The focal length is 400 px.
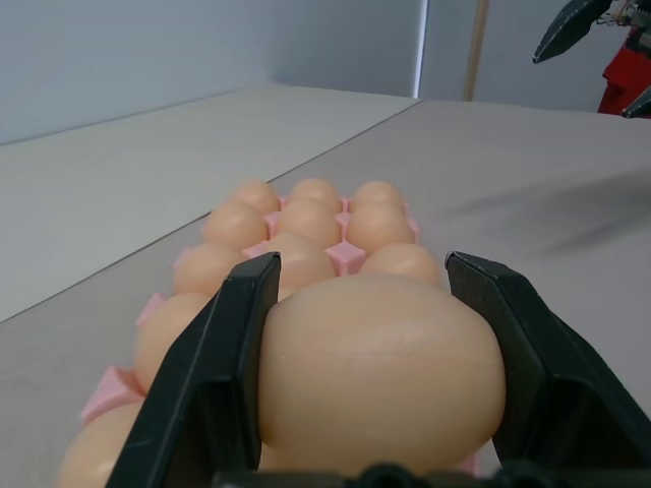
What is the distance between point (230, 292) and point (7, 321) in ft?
0.695

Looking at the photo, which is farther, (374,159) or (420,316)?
(374,159)

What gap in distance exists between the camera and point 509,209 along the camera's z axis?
33.1 cm

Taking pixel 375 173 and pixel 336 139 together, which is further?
pixel 336 139

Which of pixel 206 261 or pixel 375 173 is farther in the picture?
pixel 375 173

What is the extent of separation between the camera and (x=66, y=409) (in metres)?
0.166

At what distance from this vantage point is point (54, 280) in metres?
0.248

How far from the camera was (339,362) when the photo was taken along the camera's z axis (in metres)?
0.066

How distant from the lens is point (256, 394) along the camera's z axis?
68 millimetres

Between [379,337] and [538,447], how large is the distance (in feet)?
0.099

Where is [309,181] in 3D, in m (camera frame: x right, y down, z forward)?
(-0.011, -0.045, 0.279)

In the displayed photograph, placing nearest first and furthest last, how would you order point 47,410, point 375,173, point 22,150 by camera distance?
point 47,410
point 375,173
point 22,150

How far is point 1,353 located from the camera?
0.194m

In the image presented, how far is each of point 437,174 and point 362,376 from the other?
373 mm

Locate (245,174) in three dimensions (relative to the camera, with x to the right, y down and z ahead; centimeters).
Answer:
(-8.2, -7.4, 41.4)

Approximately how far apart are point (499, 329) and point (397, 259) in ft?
0.365

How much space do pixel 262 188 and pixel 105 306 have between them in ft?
0.397

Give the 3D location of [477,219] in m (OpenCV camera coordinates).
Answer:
(0.120, -0.022, 0.317)

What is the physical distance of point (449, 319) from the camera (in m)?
0.071

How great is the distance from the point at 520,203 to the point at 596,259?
0.302 ft

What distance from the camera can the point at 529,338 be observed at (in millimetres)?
64

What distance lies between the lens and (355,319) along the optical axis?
0.070 meters

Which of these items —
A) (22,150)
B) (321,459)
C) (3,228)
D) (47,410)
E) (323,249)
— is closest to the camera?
(321,459)
